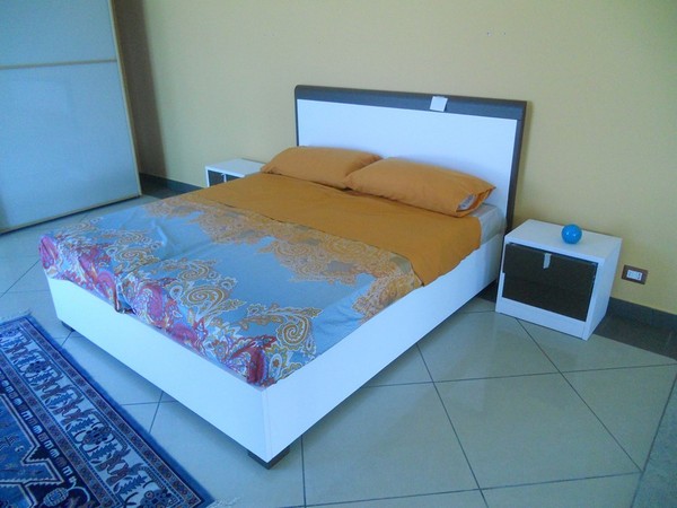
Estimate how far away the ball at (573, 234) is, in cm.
278.2
